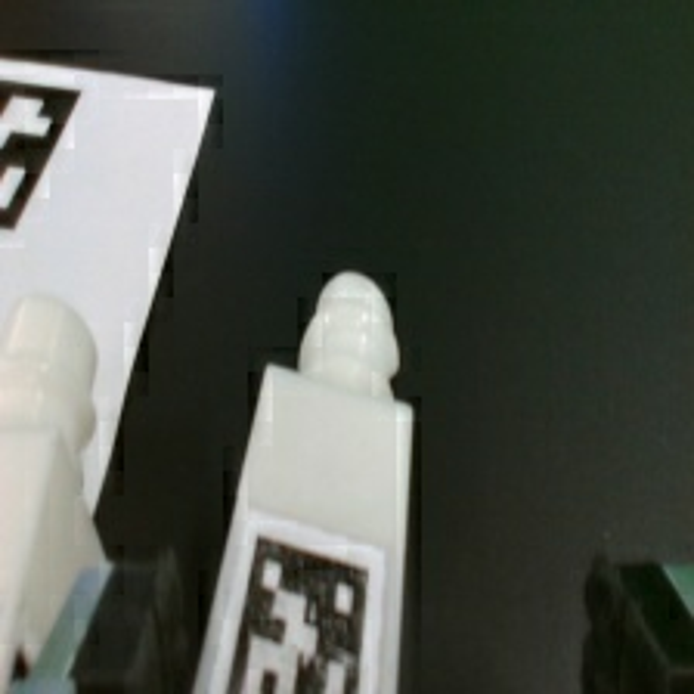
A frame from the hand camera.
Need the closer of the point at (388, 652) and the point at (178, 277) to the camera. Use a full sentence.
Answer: Of the two, the point at (388, 652) and the point at (178, 277), the one nearest the camera is the point at (388, 652).
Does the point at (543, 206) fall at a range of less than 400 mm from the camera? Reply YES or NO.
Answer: YES
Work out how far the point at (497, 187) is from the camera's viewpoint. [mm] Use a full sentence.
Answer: The photo places the point at (497, 187) at a depth of 178 mm.
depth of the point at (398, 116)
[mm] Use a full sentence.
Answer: The distance from the camera to the point at (398, 116) is 194 mm.
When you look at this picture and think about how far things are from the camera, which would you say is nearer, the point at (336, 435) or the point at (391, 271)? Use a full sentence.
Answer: Measured from the camera, the closer of the point at (336, 435) and the point at (391, 271) is the point at (336, 435).
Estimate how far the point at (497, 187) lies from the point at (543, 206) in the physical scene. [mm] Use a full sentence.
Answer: A straight line from the point at (543, 206) to the point at (497, 187) would be 16 mm long.
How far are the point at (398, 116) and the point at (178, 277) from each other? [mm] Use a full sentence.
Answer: The distance separating the point at (398, 116) and the point at (178, 277) is roughly 92 mm.
